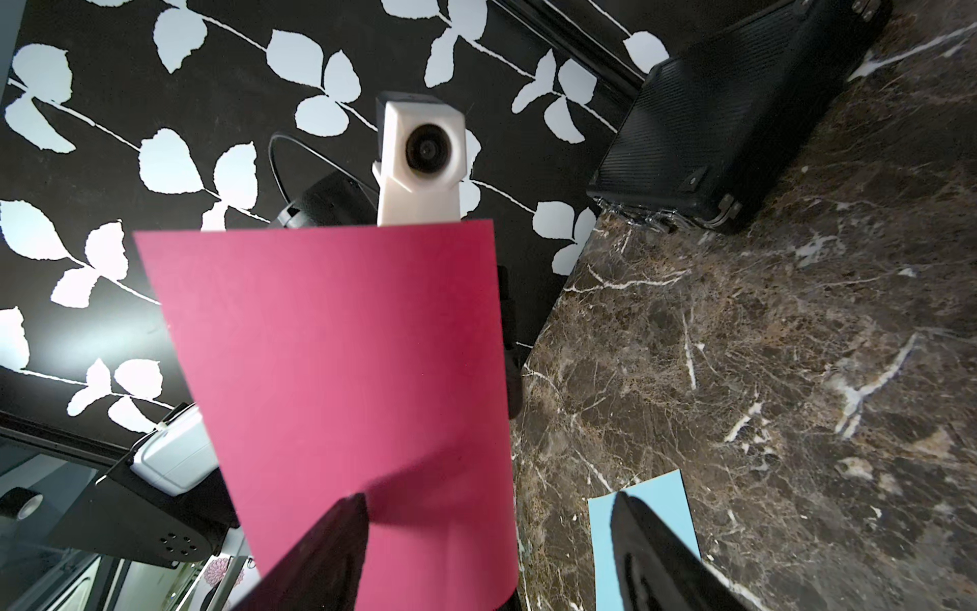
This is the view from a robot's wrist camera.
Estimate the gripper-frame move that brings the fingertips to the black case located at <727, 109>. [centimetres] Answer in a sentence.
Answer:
The TCP reaches the black case located at <727, 109> after a tool-frame translation of 24.1 centimetres right, 10.7 centimetres up and 33.1 centimetres forward.
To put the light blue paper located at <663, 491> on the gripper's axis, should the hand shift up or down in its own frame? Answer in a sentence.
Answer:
In the tool frame, the vertical direction toward the light blue paper located at <663, 491> is down.
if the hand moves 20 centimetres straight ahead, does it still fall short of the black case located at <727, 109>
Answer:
yep
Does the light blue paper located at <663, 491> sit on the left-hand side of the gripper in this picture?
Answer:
nope
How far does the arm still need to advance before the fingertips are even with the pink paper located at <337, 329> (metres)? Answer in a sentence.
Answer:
Along the tool axis, the pink paper located at <337, 329> sits beyond the tool tip by 0.009 metres.
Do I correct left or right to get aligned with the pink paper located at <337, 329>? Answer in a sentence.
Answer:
Relative to my fingers, the pink paper located at <337, 329> is on my left.
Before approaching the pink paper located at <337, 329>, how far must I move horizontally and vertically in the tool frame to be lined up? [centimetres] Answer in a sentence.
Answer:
In the gripper's frame, pointing the fingers straight at the pink paper located at <337, 329> calls for a shift of 3.6 centimetres left and 4.8 centimetres up.
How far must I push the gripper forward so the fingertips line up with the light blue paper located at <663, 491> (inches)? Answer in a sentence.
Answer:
The approach-axis offset between the TCP and the light blue paper located at <663, 491> is 6.0 inches.
